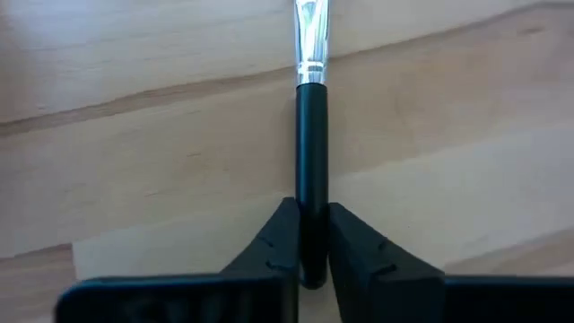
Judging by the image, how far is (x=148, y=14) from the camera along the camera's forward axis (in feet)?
0.315

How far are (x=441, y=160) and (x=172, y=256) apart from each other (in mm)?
93

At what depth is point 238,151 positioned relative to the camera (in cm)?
9.5

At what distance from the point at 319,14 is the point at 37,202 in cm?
10.6

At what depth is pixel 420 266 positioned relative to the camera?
0.204 ft

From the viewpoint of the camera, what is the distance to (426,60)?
0.105 meters

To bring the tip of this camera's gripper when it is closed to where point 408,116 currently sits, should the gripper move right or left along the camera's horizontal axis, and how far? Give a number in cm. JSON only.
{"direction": "right", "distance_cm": 3.2}

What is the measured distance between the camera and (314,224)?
0.297ft

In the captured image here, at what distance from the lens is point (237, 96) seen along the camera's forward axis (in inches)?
3.75

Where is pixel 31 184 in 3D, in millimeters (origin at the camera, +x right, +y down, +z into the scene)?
(-75, 6, 84)

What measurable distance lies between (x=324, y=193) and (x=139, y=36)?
0.079m

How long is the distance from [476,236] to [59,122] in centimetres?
13.8

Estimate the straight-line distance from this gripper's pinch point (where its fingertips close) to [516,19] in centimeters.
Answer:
10.9

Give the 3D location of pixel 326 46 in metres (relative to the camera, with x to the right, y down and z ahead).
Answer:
(0.013, -0.041, 0.101)

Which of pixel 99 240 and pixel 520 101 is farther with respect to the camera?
pixel 520 101

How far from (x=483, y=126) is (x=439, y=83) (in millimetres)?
22

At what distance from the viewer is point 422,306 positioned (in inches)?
1.70

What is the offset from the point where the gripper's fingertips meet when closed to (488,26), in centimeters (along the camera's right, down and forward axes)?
(6.6, -7.2, 0.1)

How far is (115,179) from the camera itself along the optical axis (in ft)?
0.288

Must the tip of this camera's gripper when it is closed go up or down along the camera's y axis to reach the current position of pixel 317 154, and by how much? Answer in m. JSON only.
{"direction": "up", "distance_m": 0.022}

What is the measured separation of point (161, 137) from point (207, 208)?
0.087ft

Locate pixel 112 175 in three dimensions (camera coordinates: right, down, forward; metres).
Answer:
(-0.054, 0.003, 0.088)

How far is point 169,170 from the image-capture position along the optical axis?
9.1 cm
